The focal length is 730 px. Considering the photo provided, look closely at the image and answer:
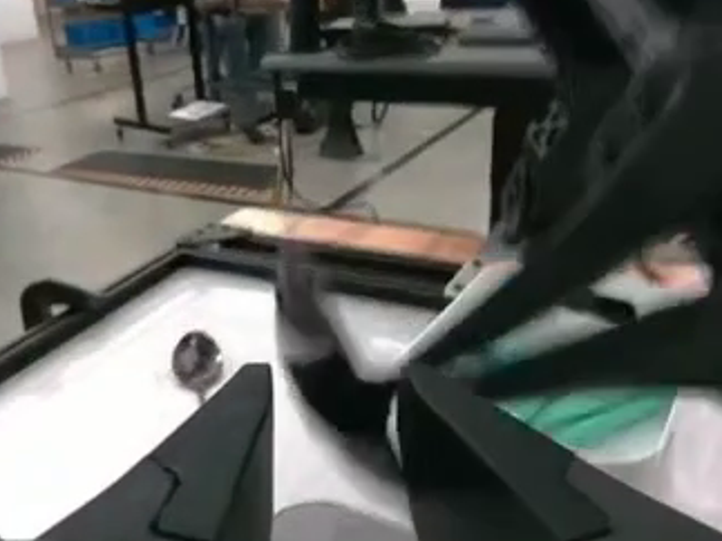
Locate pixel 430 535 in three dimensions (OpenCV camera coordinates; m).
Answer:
(0.008, 0.033, 0.091)

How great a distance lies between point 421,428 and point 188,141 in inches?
191.32

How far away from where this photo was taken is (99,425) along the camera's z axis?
1.626ft

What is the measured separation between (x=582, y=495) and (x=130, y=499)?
0.041 meters

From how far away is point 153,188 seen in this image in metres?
3.876

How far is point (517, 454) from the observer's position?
7.7 cm

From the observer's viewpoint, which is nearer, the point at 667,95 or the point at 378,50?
the point at 667,95

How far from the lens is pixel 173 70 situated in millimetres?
5461

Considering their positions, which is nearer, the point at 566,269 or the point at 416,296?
the point at 566,269

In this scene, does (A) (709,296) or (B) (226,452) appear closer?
(B) (226,452)

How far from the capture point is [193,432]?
0.257 ft

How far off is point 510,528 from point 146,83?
571.9 centimetres

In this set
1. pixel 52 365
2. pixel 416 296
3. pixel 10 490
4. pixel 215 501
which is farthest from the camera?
pixel 416 296

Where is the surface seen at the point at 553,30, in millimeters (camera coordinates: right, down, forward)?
(51, -65, 203)

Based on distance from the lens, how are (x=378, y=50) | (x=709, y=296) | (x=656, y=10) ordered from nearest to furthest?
(x=709, y=296) → (x=656, y=10) → (x=378, y=50)

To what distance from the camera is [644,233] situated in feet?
0.473

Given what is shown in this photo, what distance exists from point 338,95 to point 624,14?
3.132 feet

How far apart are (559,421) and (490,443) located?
39.8 centimetres

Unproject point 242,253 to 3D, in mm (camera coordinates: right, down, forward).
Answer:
(-126, -18, 754)

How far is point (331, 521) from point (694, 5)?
0.763 feet

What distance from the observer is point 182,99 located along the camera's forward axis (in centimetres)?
513.3

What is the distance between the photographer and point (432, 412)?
0.089 metres

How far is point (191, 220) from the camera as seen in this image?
3.439m
